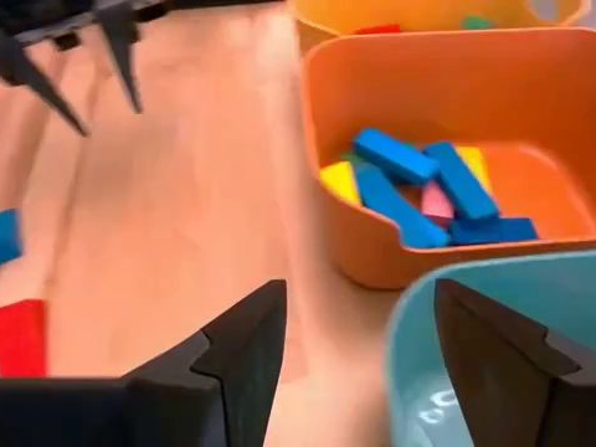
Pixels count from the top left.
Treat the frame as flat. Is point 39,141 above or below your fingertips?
In the frame, point 39,141 is above the fingertips.
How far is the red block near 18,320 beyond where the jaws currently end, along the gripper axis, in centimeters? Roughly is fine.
15 centimeters forward.
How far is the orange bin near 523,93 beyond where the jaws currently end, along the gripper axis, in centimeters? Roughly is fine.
29 centimeters forward.
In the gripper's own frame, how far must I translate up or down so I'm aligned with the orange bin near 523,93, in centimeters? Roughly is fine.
The up/down move of the end effector in its own frame that lines it up with the orange bin near 523,93 is 4 centimeters up.
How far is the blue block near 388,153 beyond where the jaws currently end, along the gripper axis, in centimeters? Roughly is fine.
26 centimeters forward.
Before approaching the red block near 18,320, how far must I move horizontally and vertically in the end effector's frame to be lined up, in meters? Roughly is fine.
To line the gripper up with the red block near 18,320 in its own frame, it should move 0.23 meters left and 0.11 meters down.
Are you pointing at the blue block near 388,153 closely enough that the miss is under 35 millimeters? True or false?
False
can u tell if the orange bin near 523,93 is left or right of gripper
Should be right.
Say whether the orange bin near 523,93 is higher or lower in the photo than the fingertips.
In the photo, the orange bin near 523,93 appears higher than the fingertips.
